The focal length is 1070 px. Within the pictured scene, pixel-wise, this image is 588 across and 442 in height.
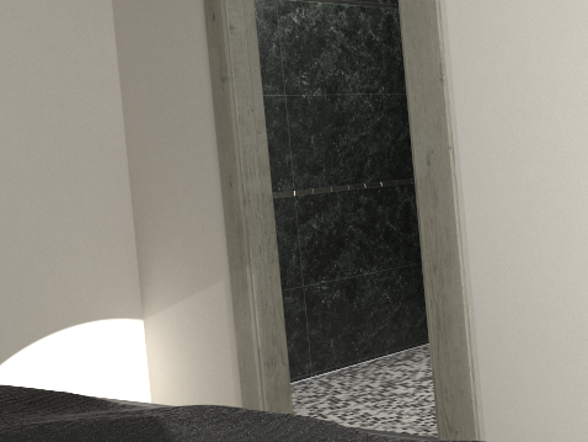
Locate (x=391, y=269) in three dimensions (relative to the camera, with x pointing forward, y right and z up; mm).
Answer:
(6735, 617, -302)

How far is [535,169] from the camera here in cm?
319

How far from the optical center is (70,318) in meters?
5.19

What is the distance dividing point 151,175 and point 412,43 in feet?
6.72

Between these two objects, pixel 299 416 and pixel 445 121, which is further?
pixel 445 121

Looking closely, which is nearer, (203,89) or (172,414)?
(172,414)

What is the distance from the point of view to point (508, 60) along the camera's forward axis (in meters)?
3.22

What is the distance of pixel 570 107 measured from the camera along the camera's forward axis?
10.1 feet

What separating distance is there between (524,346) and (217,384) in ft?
6.40

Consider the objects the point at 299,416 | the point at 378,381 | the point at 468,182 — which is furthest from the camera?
the point at 378,381

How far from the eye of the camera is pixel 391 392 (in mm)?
5571

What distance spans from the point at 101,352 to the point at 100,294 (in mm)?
275

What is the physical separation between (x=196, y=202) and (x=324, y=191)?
159 centimetres

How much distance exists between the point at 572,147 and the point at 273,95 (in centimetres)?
319

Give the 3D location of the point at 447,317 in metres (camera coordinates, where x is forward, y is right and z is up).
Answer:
(3.51, 0.50, -0.32)

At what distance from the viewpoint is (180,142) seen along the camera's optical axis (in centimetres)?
496

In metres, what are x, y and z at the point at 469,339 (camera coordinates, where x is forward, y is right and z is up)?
(3.44, 0.56, -0.38)

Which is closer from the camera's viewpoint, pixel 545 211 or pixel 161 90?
pixel 545 211

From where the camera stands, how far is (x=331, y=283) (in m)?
6.36

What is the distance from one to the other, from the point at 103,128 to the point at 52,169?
1.14 feet

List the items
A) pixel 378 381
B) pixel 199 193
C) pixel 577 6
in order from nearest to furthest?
pixel 577 6
pixel 199 193
pixel 378 381

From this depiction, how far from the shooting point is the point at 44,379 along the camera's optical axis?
200 inches

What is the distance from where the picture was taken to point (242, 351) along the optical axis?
183 inches
